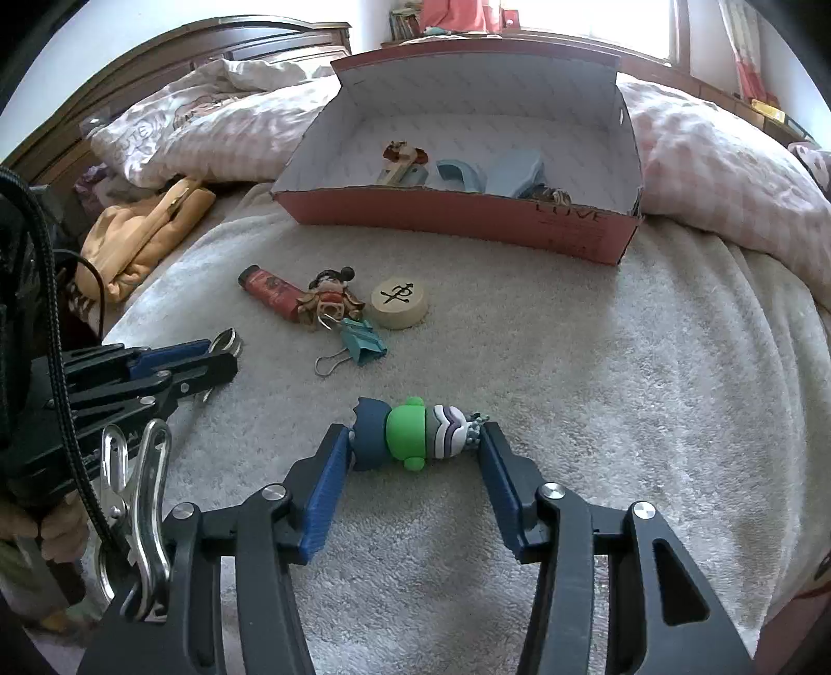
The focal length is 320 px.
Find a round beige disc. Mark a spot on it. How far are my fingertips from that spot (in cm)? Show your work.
Where the fingertips would meet: pixel (417, 437), depth ≈ 12.9 cm
Round beige disc: pixel (399, 301), depth ≈ 16.5 cm
Forward = object depth − fingertip depth = 16.5 − 12.9 = 3.6 cm
Right of the fingertips ≈ -0.9 cm
Down from the fingertips ≈ -6.2 cm
Straight-line distance = √(forward² + right² + down²) = √(3.6² + (-0.9)² + (-6.2)²) = 7.2 cm
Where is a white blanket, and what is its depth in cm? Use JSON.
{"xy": [670, 378], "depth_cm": 12.6}
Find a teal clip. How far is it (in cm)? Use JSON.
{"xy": [359, 338], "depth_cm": 15.6}
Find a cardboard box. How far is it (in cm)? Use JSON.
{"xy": [471, 102], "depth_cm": 24.5}
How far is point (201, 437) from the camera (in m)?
0.141
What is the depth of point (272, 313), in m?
0.194
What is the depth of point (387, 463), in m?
0.124
